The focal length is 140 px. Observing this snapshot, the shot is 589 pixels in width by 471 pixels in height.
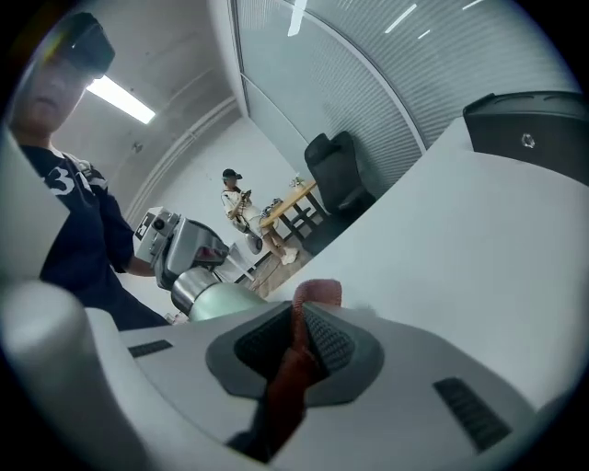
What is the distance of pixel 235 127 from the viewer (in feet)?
7.203

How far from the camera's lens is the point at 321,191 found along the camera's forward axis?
1.220 meters

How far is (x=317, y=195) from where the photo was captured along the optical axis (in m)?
2.203

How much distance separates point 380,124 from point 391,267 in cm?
88.7

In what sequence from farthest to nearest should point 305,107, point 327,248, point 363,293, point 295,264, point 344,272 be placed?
point 295,264 > point 305,107 > point 327,248 > point 344,272 > point 363,293

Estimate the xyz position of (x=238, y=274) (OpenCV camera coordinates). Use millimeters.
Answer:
(-1206, 837, 2672)

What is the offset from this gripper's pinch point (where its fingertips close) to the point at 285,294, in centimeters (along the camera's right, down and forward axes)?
(-1.4, 5.4, 12.5)

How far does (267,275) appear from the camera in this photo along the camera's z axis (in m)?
2.195

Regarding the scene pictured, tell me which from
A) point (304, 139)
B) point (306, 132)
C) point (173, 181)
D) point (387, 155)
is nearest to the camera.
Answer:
point (387, 155)

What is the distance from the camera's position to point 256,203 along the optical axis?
256.1 centimetres

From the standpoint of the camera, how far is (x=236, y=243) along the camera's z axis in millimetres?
2651

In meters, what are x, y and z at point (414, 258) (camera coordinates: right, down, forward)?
(0.126, 0.027, 0.124)

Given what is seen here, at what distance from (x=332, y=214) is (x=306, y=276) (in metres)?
1.059

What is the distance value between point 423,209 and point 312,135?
1426 mm

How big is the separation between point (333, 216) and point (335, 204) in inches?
4.10

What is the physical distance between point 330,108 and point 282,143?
140.0 centimetres

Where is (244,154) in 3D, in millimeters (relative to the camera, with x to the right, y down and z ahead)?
(-1011, -1512, 2341)

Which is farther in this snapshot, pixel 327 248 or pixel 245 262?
pixel 245 262

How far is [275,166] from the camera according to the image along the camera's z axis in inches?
96.37

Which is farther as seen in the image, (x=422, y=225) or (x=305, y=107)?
(x=305, y=107)

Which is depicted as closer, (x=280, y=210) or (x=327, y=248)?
(x=327, y=248)

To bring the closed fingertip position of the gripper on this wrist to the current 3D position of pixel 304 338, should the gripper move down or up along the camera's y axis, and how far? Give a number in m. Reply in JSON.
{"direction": "down", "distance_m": 0.024}

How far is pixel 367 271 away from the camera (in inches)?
6.29

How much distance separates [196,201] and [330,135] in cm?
266.9

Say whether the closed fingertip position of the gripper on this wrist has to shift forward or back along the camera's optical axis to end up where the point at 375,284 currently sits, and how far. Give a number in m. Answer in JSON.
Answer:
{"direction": "forward", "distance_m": 0.033}

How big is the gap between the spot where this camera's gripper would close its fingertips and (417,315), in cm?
11.0

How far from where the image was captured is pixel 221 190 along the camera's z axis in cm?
243.7
